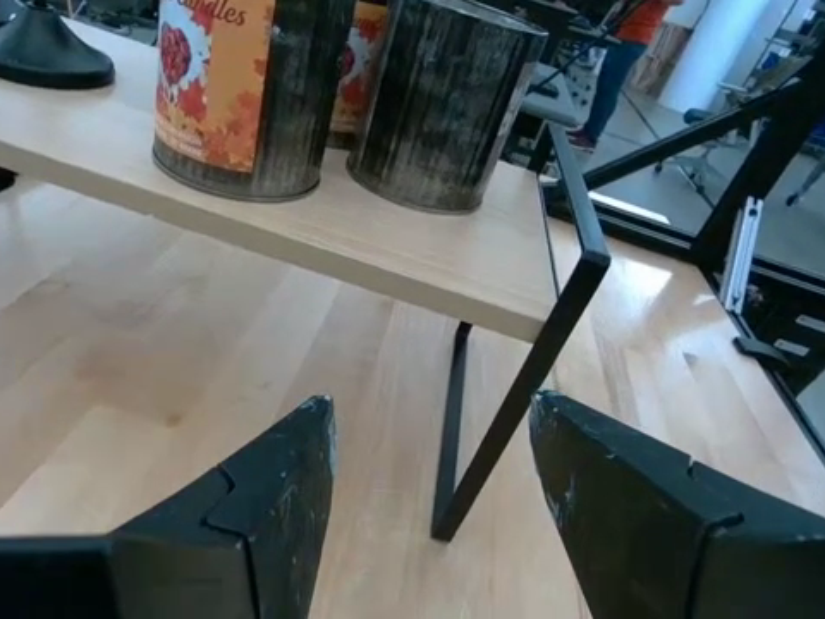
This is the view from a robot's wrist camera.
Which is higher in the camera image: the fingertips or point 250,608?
the fingertips
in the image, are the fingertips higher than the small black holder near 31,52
no
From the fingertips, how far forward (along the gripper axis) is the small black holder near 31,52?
20.1 centimetres
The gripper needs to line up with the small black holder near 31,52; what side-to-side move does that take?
18.1 centimetres to the left
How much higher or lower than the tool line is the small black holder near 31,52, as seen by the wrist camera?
8.4 centimetres up
